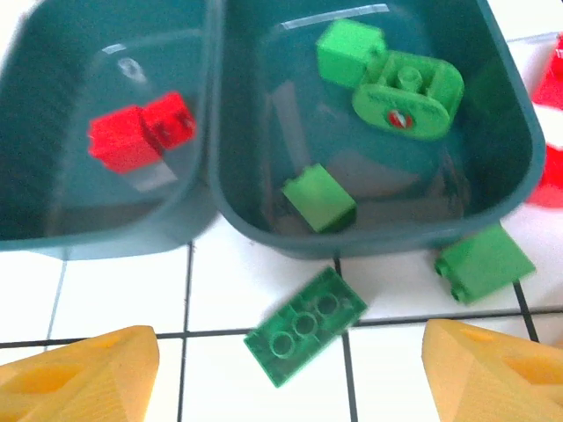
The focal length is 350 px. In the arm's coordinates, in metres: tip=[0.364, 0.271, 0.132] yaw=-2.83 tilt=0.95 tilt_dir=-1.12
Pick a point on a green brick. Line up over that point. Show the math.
Green brick: pixel (485, 261)
Where the gripper would land: (328, 368)
Offset right in the image ≈ 0.092 m
Offset up in the image ≈ 0.051 m
Image right, in the arm's axes = (cos(yaw), sin(yaw)) = (cos(-2.83), sin(-2.83)) = (-0.952, -0.307)
Image up, in the arm's axes = (-sin(yaw), cos(yaw)) = (0.307, -0.952)
Move = offset right × image right + offset up × image up = 0.092 × (-0.952, -0.307) + 0.051 × (0.307, -0.952) = (-0.072, -0.077) m
Goal = tip + move = (0.364, 0.271) + (-0.072, -0.077) = (0.292, 0.194) m
Distance to move = √((-0.072)² + (-0.077)²) = 0.105 m
Already lined up (within 0.02 m)? 0.105 ≥ 0.02, so no
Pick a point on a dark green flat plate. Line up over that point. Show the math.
Dark green flat plate: pixel (304, 325)
Where the gripper would land: (328, 368)
Offset right in the image ≈ -0.009 m
Offset up in the image ≈ 0.021 m
Image right, in the arm's axes = (cos(yaw), sin(yaw)) = (cos(-2.83), sin(-2.83)) = (-0.952, -0.307)
Image up, in the arm's axes = (-sin(yaw), cos(yaw)) = (0.307, -0.952)
Move = offset right × image right + offset up × image up = -0.009 × (-0.952, -0.307) + 0.021 × (0.307, -0.952) = (0.015, -0.017) m
Goal = tip + move = (0.364, 0.271) + (0.015, -0.017) = (0.379, 0.254) m
Distance to move = √(0.015² + (-0.017)²) = 0.023 m
Already lined up (within 0.02 m)? 0.023 ≥ 0.02, so no
